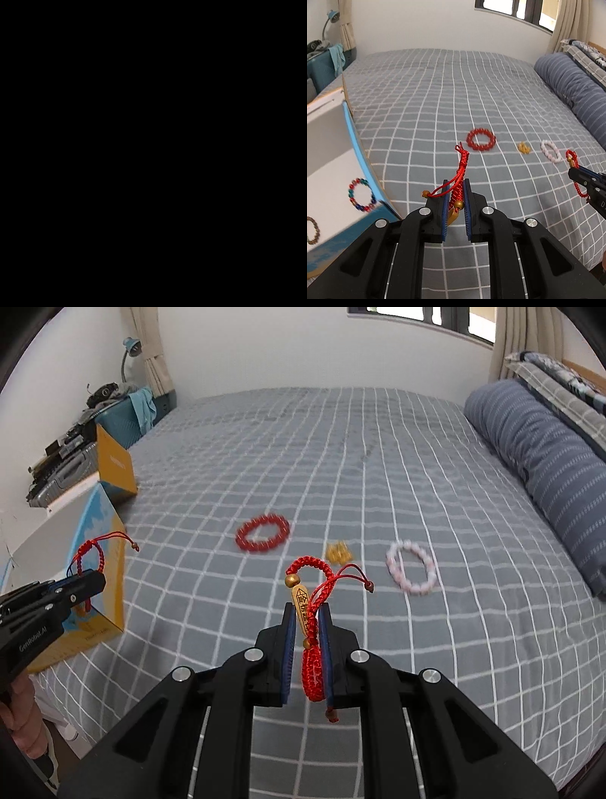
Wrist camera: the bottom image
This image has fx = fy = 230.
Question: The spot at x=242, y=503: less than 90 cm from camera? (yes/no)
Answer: Yes.

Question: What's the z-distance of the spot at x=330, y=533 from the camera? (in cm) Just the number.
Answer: 31.7

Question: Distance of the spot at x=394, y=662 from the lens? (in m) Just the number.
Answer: 0.196

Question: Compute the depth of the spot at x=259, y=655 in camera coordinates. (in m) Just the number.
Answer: 0.073

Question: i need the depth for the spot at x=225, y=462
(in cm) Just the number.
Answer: 51.4

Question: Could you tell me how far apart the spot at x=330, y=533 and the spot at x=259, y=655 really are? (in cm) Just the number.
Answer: 25.6

